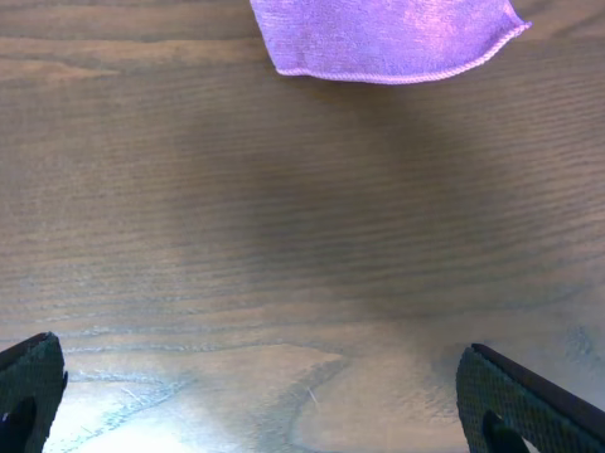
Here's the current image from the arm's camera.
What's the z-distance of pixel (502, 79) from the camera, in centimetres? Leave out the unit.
27.1
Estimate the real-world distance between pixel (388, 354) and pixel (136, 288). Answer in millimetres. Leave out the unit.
138
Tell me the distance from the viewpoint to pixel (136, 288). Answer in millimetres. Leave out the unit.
209
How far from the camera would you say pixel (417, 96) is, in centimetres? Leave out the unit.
26.0
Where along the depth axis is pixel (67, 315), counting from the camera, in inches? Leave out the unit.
7.9
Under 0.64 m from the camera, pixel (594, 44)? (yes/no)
yes
